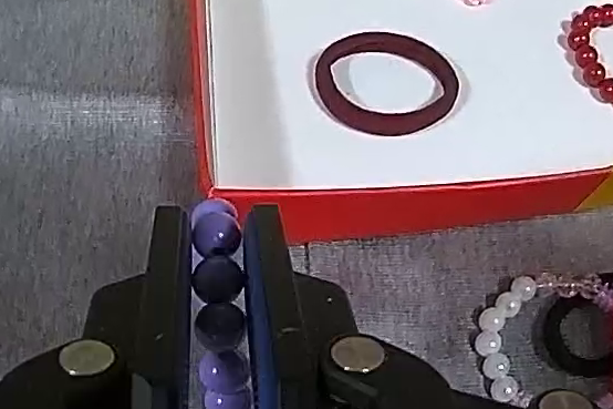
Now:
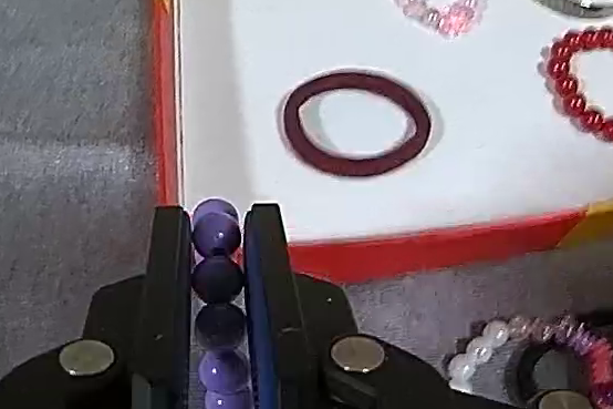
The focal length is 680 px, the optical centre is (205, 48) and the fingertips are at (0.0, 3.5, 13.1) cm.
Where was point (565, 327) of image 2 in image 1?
[590, 284]
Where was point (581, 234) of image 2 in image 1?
[604, 195]
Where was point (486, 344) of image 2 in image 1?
[515, 298]
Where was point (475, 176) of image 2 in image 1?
[501, 137]
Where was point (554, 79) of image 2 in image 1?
[574, 50]
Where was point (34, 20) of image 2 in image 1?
out of view
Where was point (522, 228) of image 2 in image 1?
[548, 186]
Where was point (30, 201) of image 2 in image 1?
[57, 151]
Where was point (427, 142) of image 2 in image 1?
[455, 103]
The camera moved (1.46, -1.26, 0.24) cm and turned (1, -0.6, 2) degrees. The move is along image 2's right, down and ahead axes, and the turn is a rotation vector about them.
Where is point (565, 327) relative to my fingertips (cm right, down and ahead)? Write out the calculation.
Same point in image 1: (590, 284)
Lens distortion: too large to triangulate
Depth ~ 17.1 cm
Right of the camera ~ 10.8 cm
Down from the camera ~ 8.4 cm
From the fingertips = (right, down, depth) - fingertips = (10.8, 8.4, 17.1) - (0.0, 3.5, 13.1) = (10.8, 4.9, 4.0) cm
Between the fingers? no
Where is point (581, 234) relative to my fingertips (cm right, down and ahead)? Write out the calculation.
Same point in image 1: (604, 195)
Lens distortion: too large to triangulate
Depth ~ 19.0 cm
Right of the camera ~ 12.2 cm
Down from the camera ~ 6.0 cm
From the fingertips = (right, down, depth) - fingertips = (12.2, 6.0, 19.0) - (0.0, 3.5, 13.1) = (12.2, 2.5, 5.9) cm
Between the fingers? no
